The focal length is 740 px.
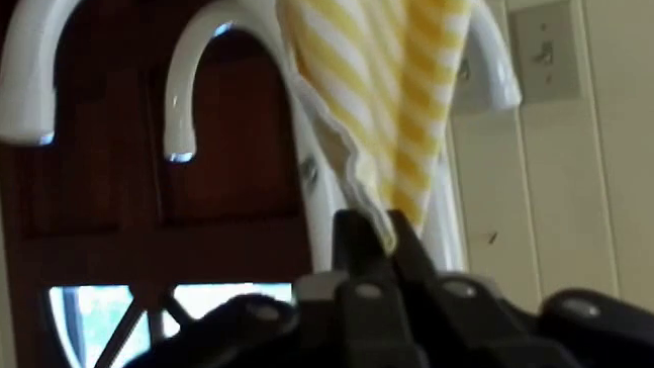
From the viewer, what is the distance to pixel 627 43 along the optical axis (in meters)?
0.831

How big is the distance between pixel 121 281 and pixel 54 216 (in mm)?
235

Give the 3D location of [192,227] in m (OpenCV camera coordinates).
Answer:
(-0.237, 0.077, 1.285)

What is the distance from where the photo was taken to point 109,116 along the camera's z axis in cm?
137.0

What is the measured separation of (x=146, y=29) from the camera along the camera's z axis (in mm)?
1303

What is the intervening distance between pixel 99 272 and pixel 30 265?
213mm

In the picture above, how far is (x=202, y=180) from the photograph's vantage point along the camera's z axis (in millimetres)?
1296

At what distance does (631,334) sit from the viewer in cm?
12.0

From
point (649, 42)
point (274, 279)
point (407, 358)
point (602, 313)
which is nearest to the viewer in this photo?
point (407, 358)

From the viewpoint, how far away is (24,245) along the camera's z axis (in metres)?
1.534

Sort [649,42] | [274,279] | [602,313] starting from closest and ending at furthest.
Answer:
[602,313], [649,42], [274,279]

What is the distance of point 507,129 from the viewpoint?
0.894m

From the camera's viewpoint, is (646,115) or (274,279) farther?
(274,279)

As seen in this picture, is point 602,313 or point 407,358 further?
point 602,313

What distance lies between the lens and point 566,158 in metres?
0.859

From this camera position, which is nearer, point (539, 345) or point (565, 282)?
point (539, 345)

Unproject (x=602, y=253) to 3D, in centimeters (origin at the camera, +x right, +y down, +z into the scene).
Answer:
(29.2, 7.4, 83.9)

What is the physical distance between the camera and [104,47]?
4.497ft

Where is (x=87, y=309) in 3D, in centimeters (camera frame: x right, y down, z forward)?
(-48.6, 25.6, 146.3)

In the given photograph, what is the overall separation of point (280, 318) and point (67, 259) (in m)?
1.446

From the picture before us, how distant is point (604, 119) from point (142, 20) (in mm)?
819

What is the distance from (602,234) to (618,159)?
0.268 feet

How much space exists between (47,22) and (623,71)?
0.726 meters
